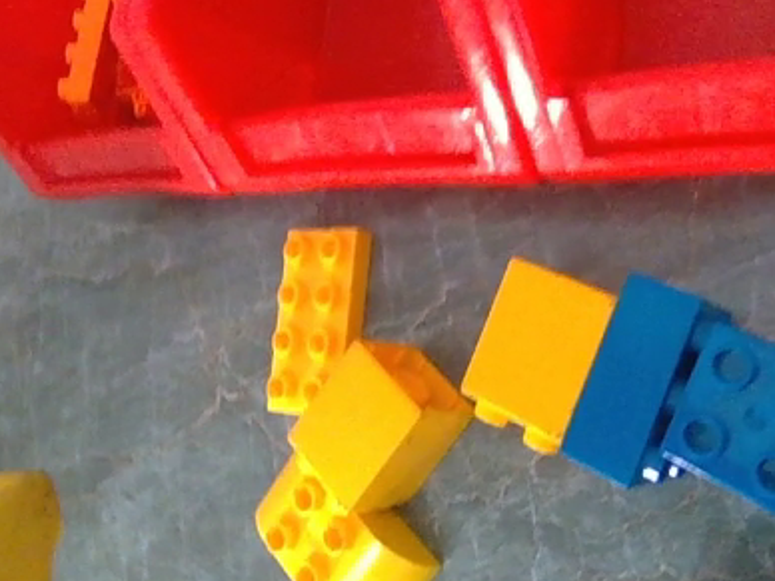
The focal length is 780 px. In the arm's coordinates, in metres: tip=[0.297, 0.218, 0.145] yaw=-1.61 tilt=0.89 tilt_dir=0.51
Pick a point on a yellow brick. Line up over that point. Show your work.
Yellow brick: at (360, 568)
Where the gripper would land: (683, 475)
Offset right in the image: about -0.102 m
Offset up in the image: about -0.029 m
Image right, in the arm's axes = (cos(yaw), sin(yaw)) = (cos(-1.61), sin(-1.61)) = (-0.039, -0.999)
Image up, in the arm's axes = (-sin(yaw), cos(yaw)) = (0.999, -0.039)
Move = offset right * image right + offset up * image up = -0.102 * (-0.039, -0.999) + (-0.029) * (0.999, -0.039) = (-0.025, 0.103) m
Target = tip + move = (0.297, 0.218) + (-0.025, 0.103) = (0.272, 0.321) m
Length of the move = sqrt((-0.025)^2 + 0.103^2) = 0.106 m
Lined up already (within 0.02 m)? 0.106 >= 0.02, so no
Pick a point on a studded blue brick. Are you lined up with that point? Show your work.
Studded blue brick: at (766, 422)
Where the gripper would land: (683, 475)
Offset right in the image: about 0.019 m
Offset up in the image: about 0.012 m
Image right, in the arm's axes = (cos(yaw), sin(yaw)) = (cos(-1.61), sin(-1.61)) = (-0.039, -0.999)
Image up, in the arm's axes = (-sin(yaw), cos(yaw)) = (0.999, -0.039)
Move = offset right * image right + offset up * image up = 0.019 * (-0.039, -0.999) + 0.012 * (0.999, -0.039) = (0.011, -0.019) m
Target = tip + move = (0.297, 0.218) + (0.011, -0.019) = (0.308, 0.199) m
Length of the move = sqrt(0.011^2 + (-0.019)^2) = 0.022 m
Lined up (within 0.02 m)? 0.022 >= 0.02, so no
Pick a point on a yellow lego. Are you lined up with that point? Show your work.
Yellow lego: at (548, 322)
Where the gripper would land: (683, 475)
Offset right in the image: about -0.033 m
Offset up in the image: about 0.037 m
Image right, in the arm's axes = (cos(yaw), sin(yaw)) = (cos(-1.61), sin(-1.61)) = (-0.039, -0.999)
Image up, in the arm's axes = (-sin(yaw), cos(yaw)) = (0.999, -0.039)
Move = offset right * image right + offset up * image up = -0.033 * (-0.039, -0.999) + 0.037 * (0.999, -0.039) = (0.038, 0.032) m
Target = tip + move = (0.297, 0.218) + (0.038, 0.032) = (0.335, 0.250) m
Length of the move = sqrt(0.038^2 + 0.032^2) = 0.050 m
Lined up (within 0.02 m)? 0.050 >= 0.02, so no
